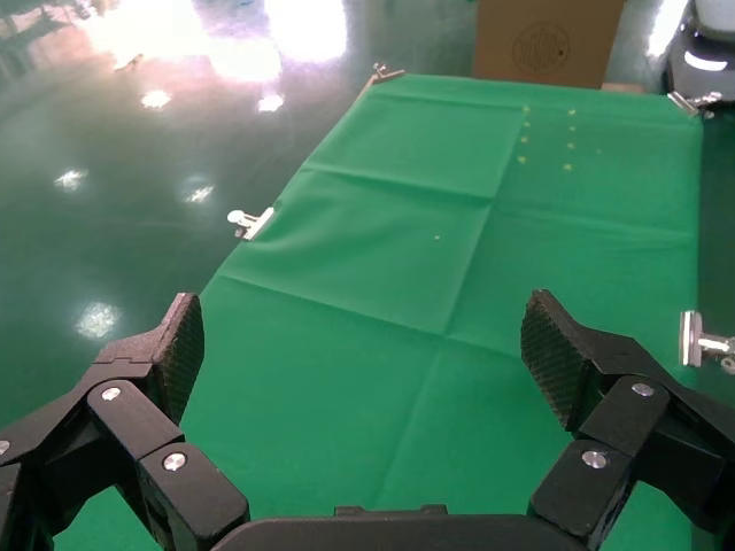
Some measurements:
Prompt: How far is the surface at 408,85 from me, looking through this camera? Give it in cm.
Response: 96.7

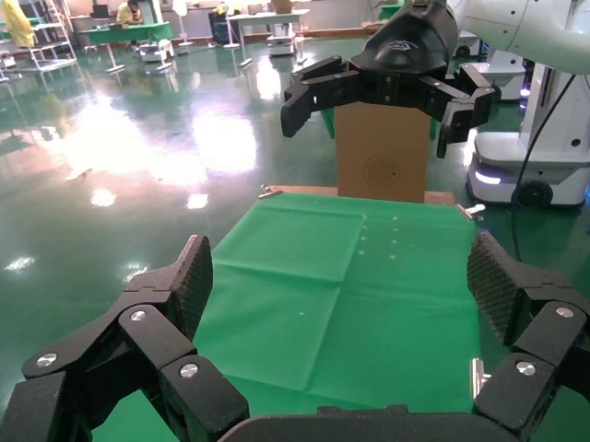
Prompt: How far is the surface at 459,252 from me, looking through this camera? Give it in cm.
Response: 83.9

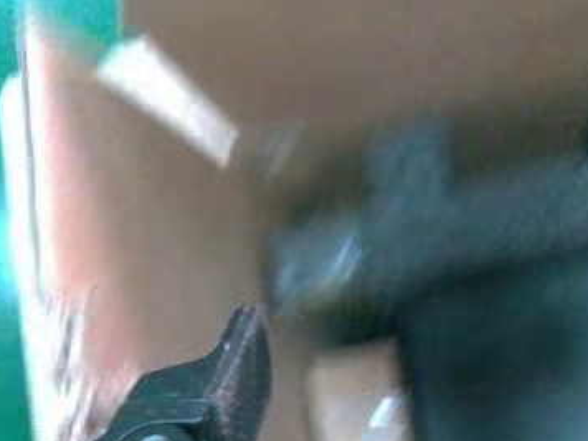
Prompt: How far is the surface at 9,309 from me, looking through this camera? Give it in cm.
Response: 47.9

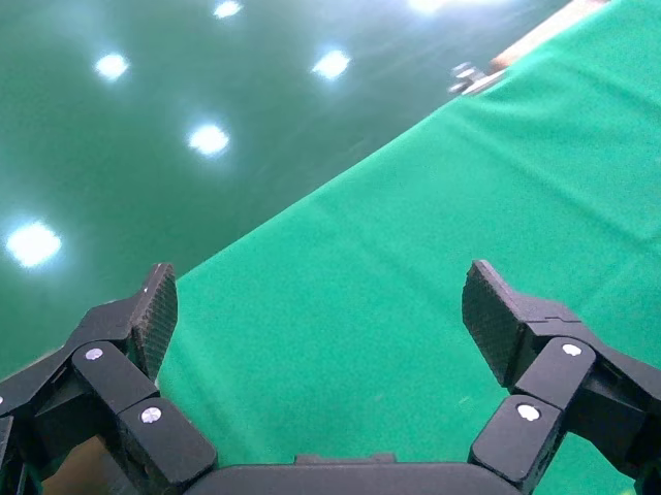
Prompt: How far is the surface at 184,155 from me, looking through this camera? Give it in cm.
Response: 58.4

